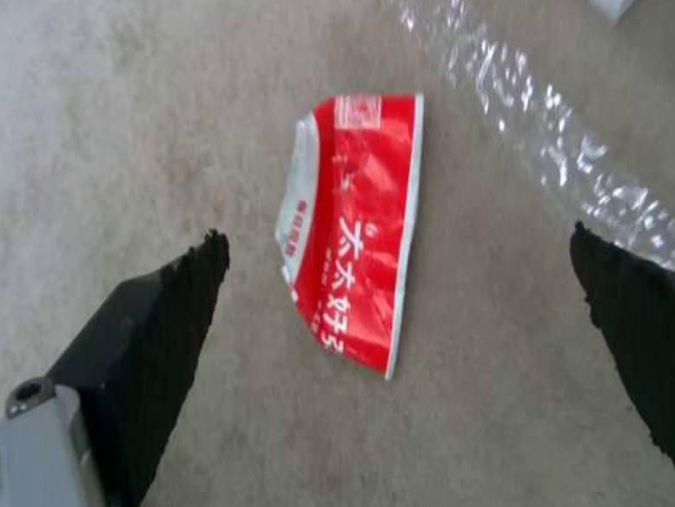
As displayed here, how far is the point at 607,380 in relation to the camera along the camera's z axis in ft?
0.780

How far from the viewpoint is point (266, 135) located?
38.3 centimetres

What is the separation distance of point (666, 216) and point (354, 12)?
25.7cm

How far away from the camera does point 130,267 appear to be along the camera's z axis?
0.441 m

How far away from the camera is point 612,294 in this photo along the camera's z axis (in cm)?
10.1

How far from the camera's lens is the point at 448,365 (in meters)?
0.282

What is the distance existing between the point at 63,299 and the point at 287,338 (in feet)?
0.952

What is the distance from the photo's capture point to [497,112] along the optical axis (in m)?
0.289

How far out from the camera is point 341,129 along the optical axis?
32.1cm

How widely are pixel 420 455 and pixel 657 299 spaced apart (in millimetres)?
220

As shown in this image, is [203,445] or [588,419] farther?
[203,445]

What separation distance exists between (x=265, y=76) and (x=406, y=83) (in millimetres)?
140

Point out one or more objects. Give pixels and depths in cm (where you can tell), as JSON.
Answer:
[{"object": "packet", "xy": [354, 227], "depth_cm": 31.8}, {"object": "clear crinkly plastic strip", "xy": [540, 136]}]

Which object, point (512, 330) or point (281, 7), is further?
point (281, 7)

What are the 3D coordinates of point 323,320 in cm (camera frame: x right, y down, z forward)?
(-0.9, 3.6, 30.9)

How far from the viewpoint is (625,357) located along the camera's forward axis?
97 mm

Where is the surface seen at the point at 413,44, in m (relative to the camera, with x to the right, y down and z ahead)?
(0.061, -0.123, 0.326)
